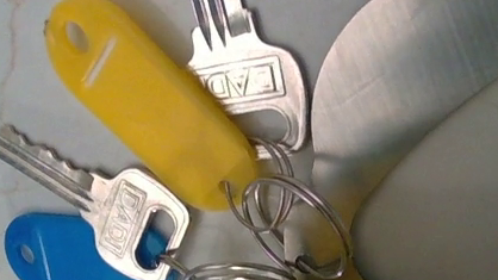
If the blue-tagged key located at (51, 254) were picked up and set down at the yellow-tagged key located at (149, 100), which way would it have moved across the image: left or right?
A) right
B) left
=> A
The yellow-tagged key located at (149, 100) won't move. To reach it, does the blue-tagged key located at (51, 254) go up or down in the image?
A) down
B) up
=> B
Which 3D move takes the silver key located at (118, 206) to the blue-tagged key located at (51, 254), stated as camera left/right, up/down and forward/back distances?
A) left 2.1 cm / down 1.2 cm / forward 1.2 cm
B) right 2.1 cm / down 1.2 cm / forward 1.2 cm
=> A
